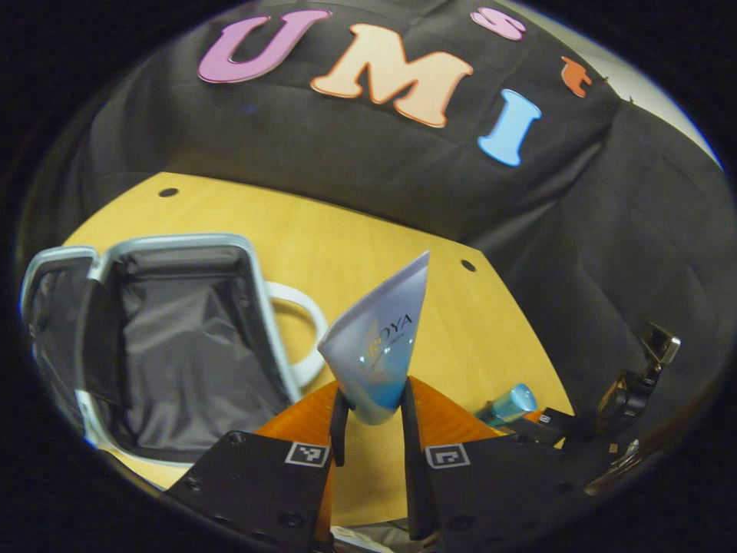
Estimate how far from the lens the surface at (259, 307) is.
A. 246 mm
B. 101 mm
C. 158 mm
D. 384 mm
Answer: A
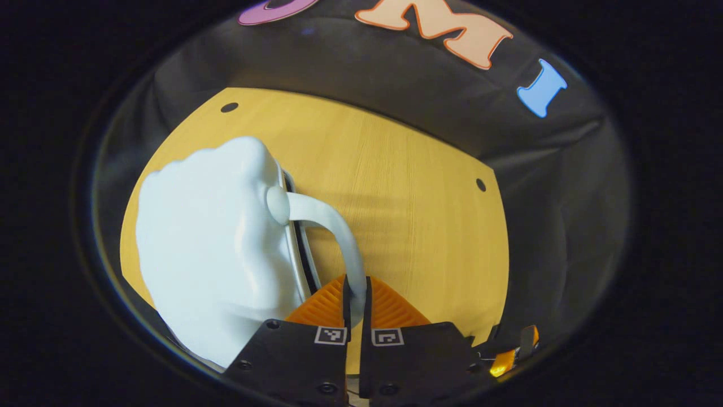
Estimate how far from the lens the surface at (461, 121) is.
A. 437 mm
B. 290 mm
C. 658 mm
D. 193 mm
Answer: A
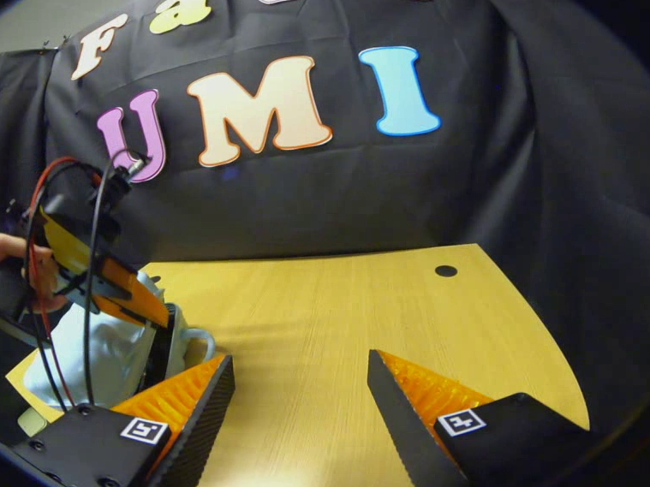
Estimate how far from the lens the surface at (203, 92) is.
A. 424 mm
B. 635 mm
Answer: B
